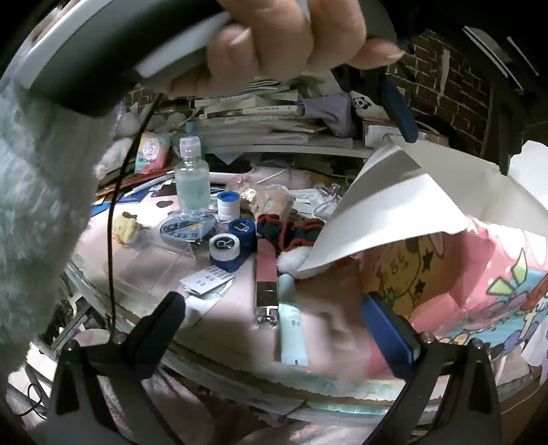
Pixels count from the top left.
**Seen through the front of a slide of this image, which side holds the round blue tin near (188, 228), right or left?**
left

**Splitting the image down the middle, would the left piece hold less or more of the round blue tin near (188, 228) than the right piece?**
more

